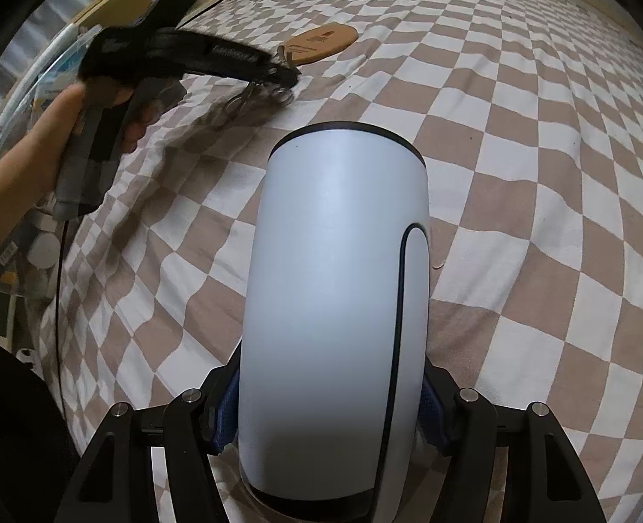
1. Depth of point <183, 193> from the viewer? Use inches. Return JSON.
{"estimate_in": 7.3}
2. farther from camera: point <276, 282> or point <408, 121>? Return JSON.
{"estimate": "point <408, 121>"}
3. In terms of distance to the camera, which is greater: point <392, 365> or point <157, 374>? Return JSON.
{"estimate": "point <157, 374>"}
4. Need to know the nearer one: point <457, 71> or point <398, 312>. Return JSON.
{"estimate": "point <398, 312>"}
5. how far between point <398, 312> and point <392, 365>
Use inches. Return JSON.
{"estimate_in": 0.6}
